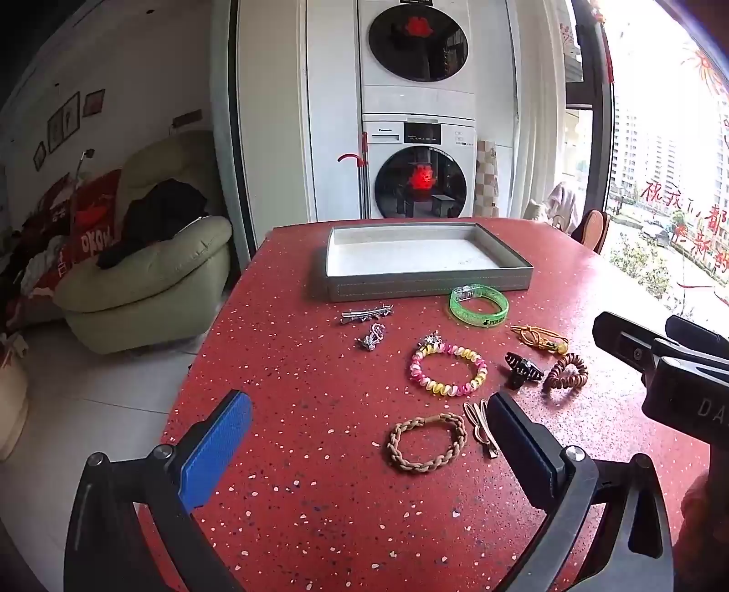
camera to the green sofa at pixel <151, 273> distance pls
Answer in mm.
roughly 804 millimeters
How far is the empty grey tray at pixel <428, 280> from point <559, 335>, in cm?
roughly 17.4 centimeters
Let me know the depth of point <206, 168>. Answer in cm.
roughly 116.7 centimeters
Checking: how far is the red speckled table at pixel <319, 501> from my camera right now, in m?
roughly 0.154 meters
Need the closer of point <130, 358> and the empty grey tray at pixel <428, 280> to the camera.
the empty grey tray at pixel <428, 280>
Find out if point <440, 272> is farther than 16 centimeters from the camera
yes
